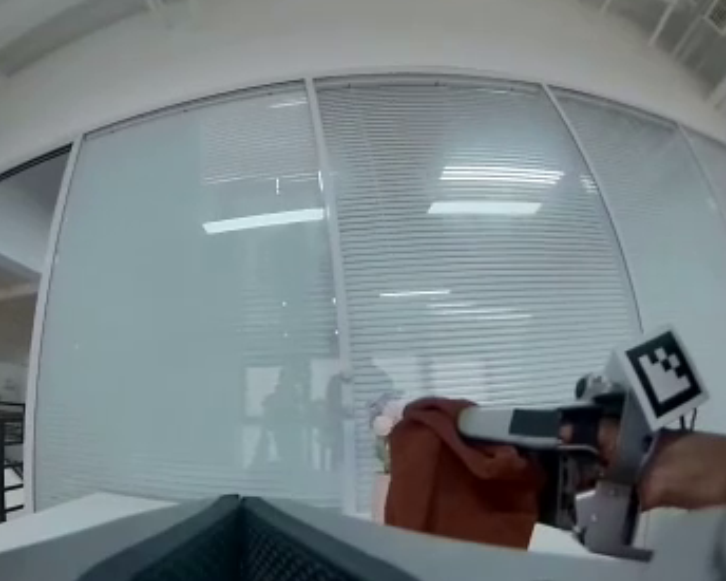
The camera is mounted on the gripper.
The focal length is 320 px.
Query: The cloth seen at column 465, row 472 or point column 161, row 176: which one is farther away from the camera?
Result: point column 161, row 176
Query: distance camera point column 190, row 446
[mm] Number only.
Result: 770
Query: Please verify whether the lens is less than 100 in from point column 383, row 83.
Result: yes
